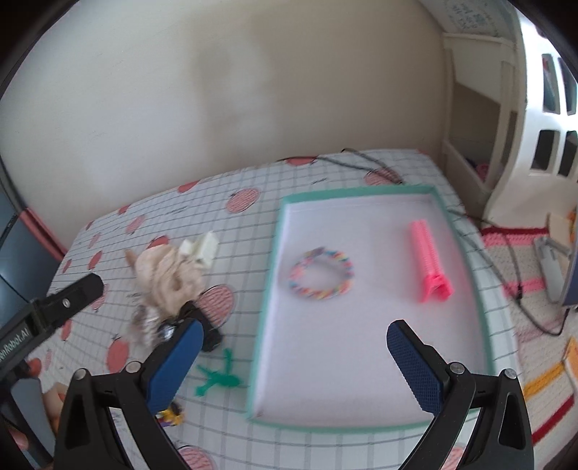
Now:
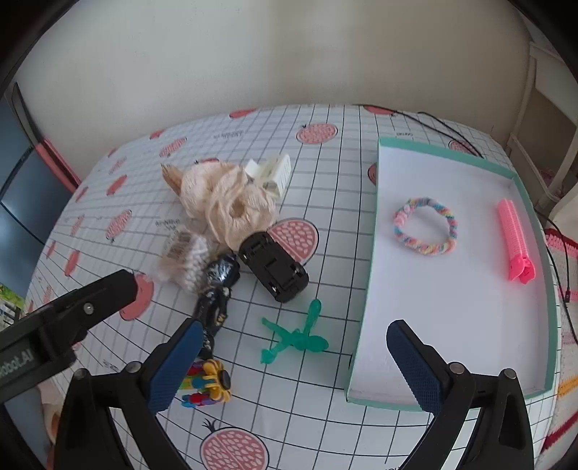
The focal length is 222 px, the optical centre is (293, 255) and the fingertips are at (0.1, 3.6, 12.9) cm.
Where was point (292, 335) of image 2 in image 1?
[217, 375]
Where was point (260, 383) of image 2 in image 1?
[200, 411]
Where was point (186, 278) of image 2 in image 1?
[145, 339]
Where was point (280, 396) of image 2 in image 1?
[216, 420]
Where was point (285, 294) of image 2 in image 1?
[206, 346]
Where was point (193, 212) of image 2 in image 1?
[146, 289]
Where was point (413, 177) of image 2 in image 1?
[314, 228]
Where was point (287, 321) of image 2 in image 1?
[213, 365]
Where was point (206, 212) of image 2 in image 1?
[153, 289]
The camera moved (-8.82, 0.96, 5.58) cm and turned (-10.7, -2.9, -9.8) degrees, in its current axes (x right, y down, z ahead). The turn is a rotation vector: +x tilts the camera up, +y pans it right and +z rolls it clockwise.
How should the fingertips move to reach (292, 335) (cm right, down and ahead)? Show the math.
Match in image 1: (217, 375)
Lens distortion: too large to triangulate
Depth ≈ 17.8 cm
Right of the camera ≈ 0.0 cm
Down from the camera ≈ 6.7 cm
Offset = (right, down, depth) − fingertips = (0.0, 6.7, 17.8) − (0.1, 3.6, 12.9) = (-0.1, 3.1, 4.9) cm
Between the fingers? no
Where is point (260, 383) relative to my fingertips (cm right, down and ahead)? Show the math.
Match in image 1: (200, 411)
Lens distortion: too large to triangulate
Depth ≈ 16.2 cm
Right of the camera ≈ -2.7 cm
Down from the camera ≈ 10.7 cm
Offset = (right, down, depth) − fingertips = (-2.7, 10.7, 16.2) − (0.1, 3.6, 12.9) = (-2.8, 7.1, 3.3) cm
Between the fingers? no
